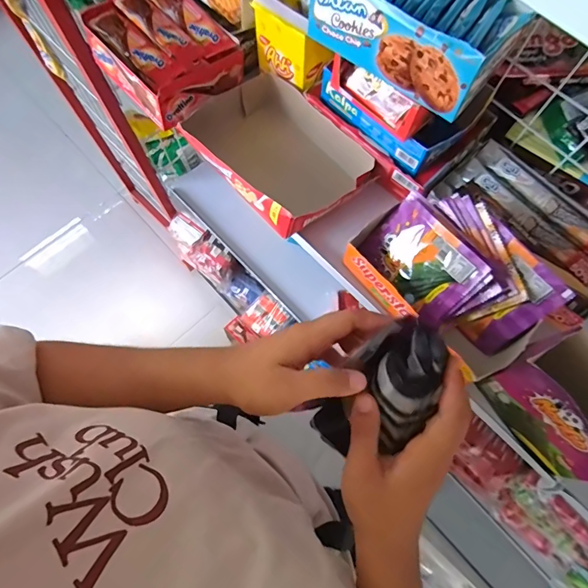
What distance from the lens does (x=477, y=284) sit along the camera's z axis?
17.49 inches

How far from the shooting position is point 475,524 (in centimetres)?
120.4

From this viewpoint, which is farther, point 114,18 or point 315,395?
point 114,18

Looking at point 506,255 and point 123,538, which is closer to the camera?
point 123,538

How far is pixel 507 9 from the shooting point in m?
0.424

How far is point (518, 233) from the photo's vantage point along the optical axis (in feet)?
1.652

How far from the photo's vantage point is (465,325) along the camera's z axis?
0.494 metres

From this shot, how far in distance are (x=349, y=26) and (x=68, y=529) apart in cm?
46.7

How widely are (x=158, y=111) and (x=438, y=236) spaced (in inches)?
15.75

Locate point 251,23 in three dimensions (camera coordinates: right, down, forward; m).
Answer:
(-0.056, -0.361, 0.547)

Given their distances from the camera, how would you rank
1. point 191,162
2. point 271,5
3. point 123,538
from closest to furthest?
point 123,538, point 271,5, point 191,162

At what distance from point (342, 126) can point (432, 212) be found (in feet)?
0.580

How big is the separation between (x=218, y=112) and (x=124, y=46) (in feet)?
0.456

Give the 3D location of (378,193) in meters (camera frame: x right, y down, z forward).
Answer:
(0.112, -0.134, 0.545)

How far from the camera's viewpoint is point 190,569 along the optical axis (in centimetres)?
21.6

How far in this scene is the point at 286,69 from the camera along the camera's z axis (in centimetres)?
56.1

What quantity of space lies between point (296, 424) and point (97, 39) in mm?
633

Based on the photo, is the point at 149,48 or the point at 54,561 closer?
the point at 54,561

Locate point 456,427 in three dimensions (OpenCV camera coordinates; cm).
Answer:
(11.7, 9.6, 29.4)

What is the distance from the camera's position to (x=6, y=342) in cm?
32.2

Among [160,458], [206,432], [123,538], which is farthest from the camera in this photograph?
[206,432]

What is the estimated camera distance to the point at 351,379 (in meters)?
0.290

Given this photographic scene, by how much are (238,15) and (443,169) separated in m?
0.338
